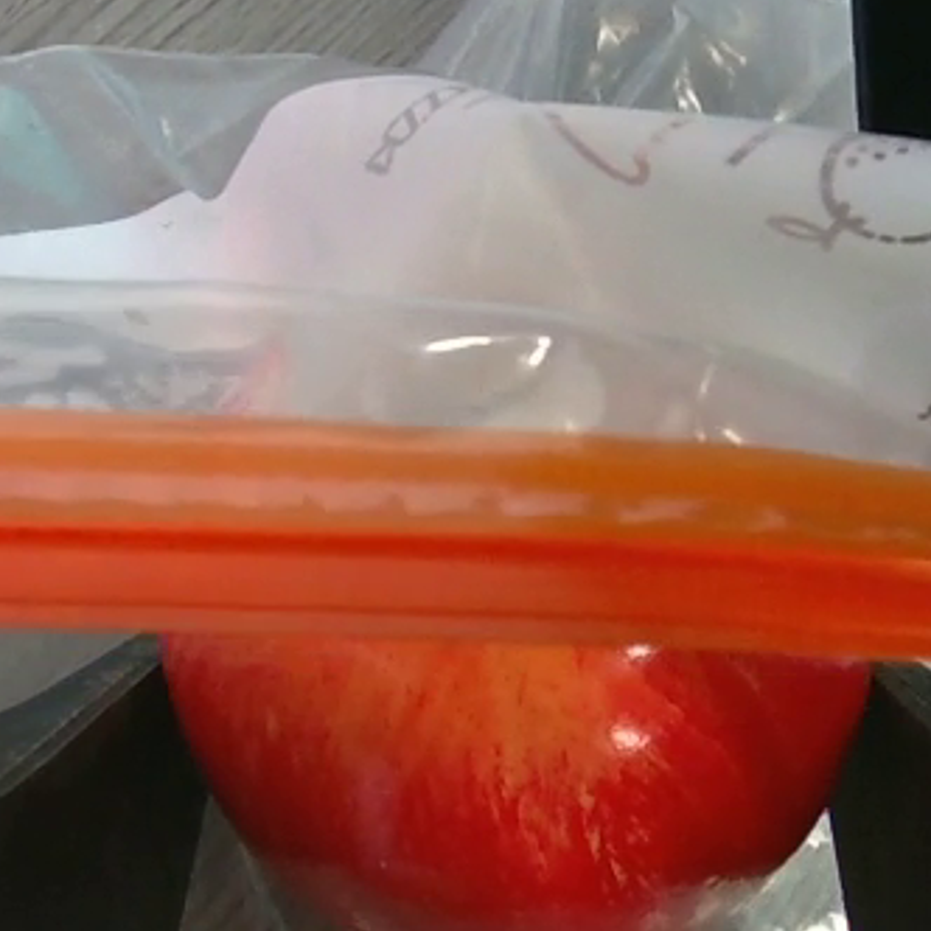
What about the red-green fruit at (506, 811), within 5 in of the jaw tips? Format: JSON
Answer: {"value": true}
